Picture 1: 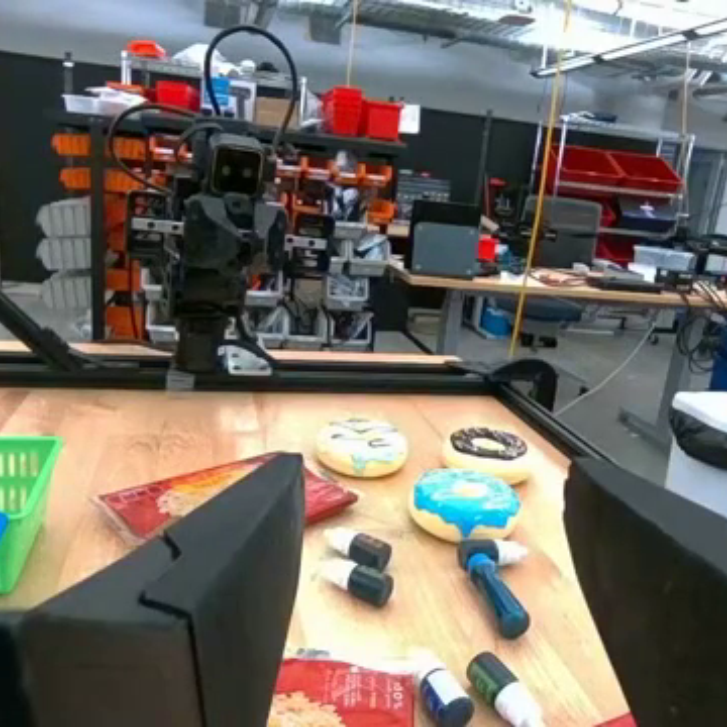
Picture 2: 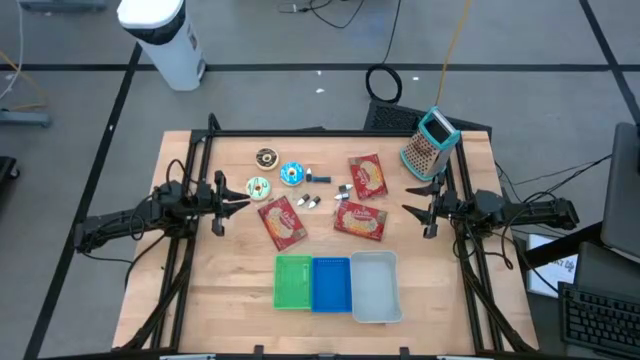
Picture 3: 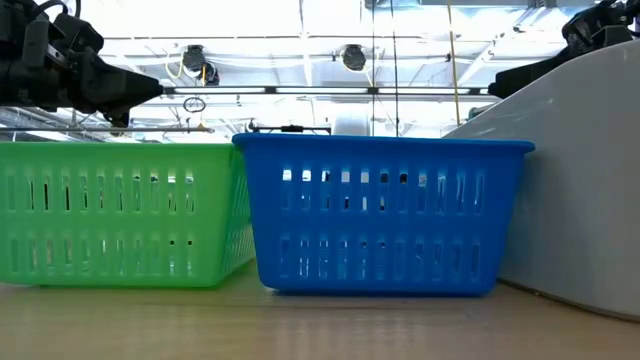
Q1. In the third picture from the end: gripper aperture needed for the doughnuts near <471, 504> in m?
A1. Roughly 0.080 m.

